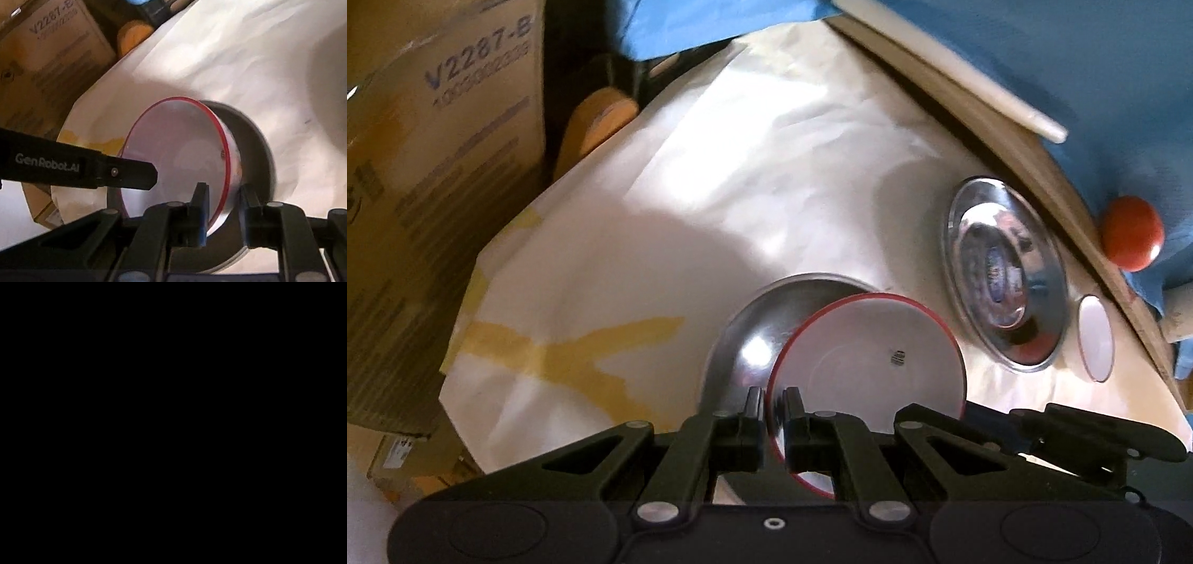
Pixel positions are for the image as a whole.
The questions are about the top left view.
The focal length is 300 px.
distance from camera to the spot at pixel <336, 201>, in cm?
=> 17.9 centimeters.
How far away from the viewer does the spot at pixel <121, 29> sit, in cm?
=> The spot at pixel <121, 29> sits about 31.0 centimeters away.
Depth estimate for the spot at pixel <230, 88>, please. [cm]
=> The camera is 26.0 centimeters from the spot at pixel <230, 88>.
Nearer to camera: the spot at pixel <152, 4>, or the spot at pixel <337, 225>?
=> the spot at pixel <337, 225>
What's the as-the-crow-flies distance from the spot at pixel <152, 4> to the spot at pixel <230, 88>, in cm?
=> Approximately 13.6 centimeters.
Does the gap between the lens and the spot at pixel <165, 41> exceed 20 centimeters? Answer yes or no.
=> yes
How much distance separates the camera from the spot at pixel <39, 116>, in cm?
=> It's 32.9 centimeters away.
